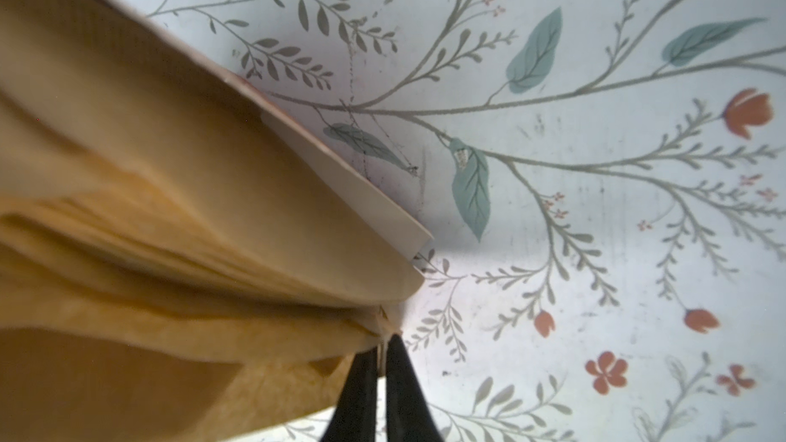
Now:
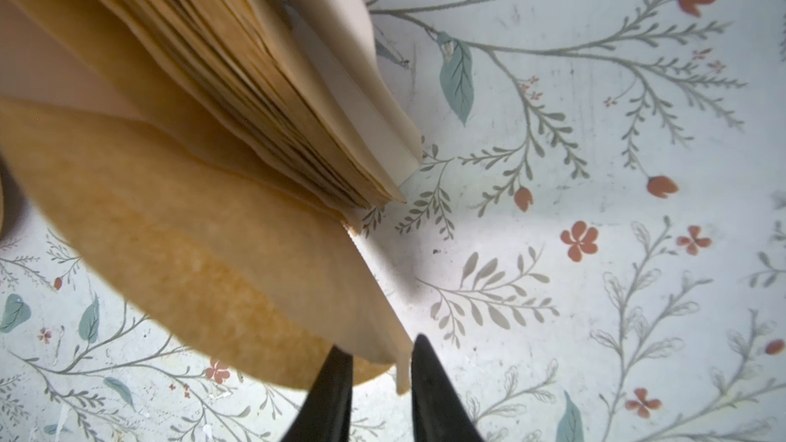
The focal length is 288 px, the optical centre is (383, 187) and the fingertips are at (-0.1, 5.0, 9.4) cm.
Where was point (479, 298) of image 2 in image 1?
[493, 426]
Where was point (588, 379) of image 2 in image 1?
out of view
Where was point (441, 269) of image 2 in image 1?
[451, 392]
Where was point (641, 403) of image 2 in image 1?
out of view
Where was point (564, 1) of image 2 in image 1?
[595, 112]
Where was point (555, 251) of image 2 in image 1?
[579, 382]
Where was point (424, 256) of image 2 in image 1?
[433, 377]
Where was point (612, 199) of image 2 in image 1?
[645, 331]
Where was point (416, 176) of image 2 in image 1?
[424, 292]
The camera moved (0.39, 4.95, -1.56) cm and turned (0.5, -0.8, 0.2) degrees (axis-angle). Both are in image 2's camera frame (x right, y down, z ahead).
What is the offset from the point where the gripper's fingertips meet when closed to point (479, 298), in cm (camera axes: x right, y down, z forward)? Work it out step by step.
Same point in image 1: (493, 426)
Lens distortion: small
Without the rotation = (493, 426) rotated by (-0.5, 0.8, -0.2) degrees = (499, 431)
Disparity in y = 431 - 298 = 133 px
Pixels from centre = 431 - 187 = 244 px
Depth = (focal length * move down - pixels from centre * move ahead) / disparity = (288 * 4.95 - 244 * (-1.56)) / 133 = (1425.6 - (-380.64)) / 133 = 1806.24 / 133 = 13.6 cm
Right of the camera ~ 4.6 cm
Down from the camera ~ 4.9 cm
From the fingertips = (right, down, depth) - fingertips = (4.6, 4.9, 13.6) - (-0.1, 5.0, 9.4) = (4.7, -0.1, 4.2) cm
Would closing now pinch that exact spot? no
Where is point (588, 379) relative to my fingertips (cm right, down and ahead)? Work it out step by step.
Same point in image 1: out of view, so can't triangulate
Depth by eye ~ 13.8 cm
Right of the camera ~ 10.0 cm
Down from the camera ~ 8.7 cm
From the fingertips = (right, down, depth) - fingertips = (10.0, 8.7, 13.8) - (-0.1, 5.0, 9.4) = (10.1, 3.7, 4.4) cm
Would closing now pinch that exact spot? no
